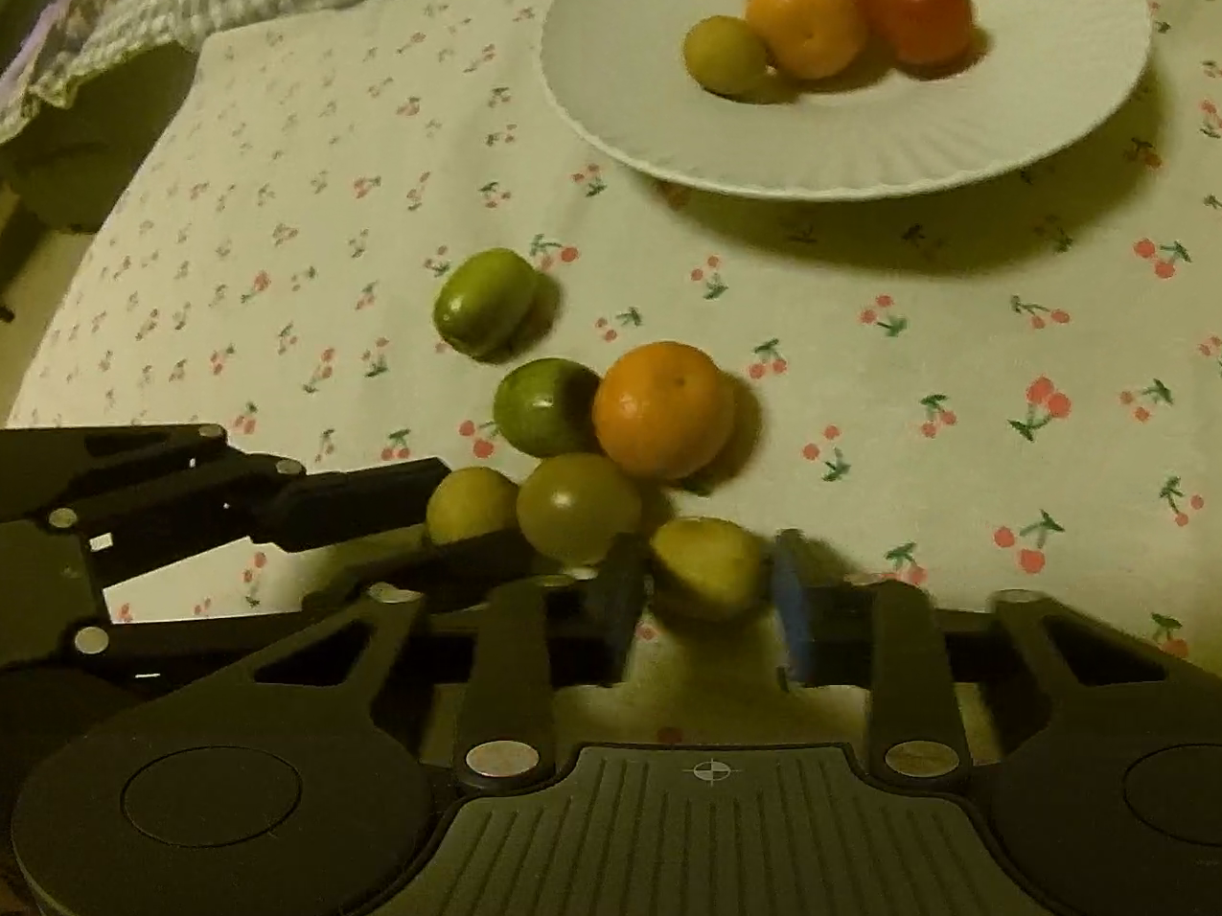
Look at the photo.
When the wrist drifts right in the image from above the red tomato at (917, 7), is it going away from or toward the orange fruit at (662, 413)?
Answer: away from
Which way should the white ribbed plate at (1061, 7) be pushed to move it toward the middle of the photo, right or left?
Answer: left
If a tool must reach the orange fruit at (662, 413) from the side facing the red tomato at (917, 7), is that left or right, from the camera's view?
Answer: right
